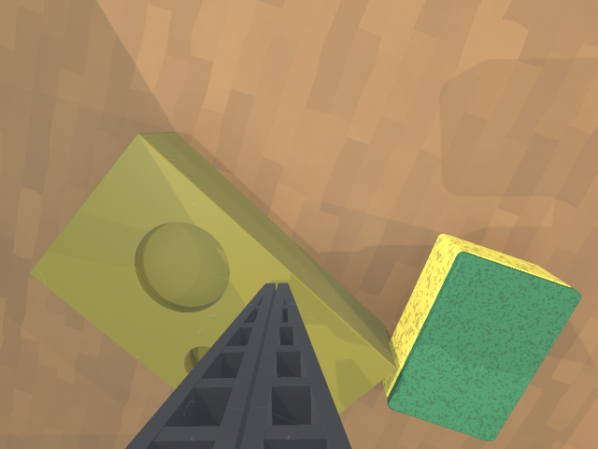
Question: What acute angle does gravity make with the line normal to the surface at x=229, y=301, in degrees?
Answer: 0

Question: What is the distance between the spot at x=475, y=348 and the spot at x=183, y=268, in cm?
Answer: 15

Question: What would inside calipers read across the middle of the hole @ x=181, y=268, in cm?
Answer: 5

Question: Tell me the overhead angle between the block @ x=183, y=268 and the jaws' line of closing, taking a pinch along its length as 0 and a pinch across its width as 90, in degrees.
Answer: 44

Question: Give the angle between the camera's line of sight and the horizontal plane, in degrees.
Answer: 74

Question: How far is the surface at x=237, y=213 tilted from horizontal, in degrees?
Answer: 90

